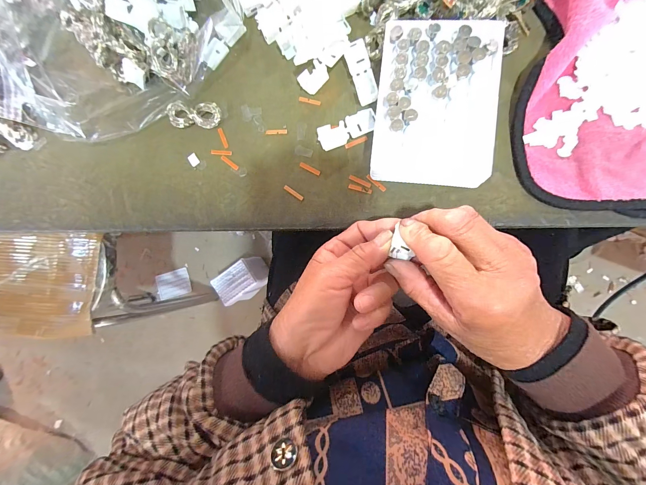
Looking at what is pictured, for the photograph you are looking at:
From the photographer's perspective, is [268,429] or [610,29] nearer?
[268,429]

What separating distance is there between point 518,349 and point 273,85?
30.4cm

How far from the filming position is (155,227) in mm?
284

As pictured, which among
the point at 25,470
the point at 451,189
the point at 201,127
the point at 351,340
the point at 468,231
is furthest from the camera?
the point at 25,470

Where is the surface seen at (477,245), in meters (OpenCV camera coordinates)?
(0.094, 0.002, 0.169)

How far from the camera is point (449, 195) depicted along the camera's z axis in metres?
0.251

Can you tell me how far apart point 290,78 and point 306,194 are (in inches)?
4.63

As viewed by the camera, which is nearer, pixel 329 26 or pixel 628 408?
pixel 628 408

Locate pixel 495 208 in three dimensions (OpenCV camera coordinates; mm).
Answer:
(153, -30, 245)

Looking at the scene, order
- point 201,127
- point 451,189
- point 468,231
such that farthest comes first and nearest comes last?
point 201,127 → point 451,189 → point 468,231

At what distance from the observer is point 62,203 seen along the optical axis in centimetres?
29.8

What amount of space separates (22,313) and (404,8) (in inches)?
33.54

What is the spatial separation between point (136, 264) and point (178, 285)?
20.0 centimetres

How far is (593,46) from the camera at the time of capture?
0.231 m

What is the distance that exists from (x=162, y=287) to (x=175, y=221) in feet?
2.832

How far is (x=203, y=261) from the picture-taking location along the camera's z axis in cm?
102.2

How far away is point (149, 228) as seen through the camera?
286 mm

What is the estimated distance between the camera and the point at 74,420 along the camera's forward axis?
1034 millimetres

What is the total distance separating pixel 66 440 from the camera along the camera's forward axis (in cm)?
101.2

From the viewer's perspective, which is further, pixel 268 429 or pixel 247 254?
pixel 247 254

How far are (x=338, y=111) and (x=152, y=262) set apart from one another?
105.4 centimetres

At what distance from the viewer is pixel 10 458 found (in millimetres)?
920

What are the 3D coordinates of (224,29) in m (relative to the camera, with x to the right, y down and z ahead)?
(-0.100, -0.216, 0.281)
